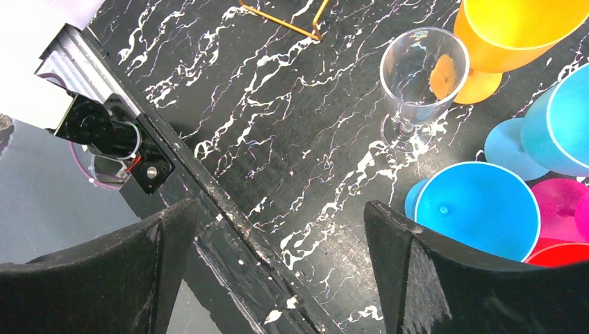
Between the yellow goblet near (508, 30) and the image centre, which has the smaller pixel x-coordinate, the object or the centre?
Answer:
The centre.
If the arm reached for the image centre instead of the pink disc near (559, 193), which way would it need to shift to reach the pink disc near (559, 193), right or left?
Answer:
Right.
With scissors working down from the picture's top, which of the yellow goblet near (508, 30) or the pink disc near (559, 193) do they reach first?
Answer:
The yellow goblet.
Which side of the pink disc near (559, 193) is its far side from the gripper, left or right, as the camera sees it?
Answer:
Right.
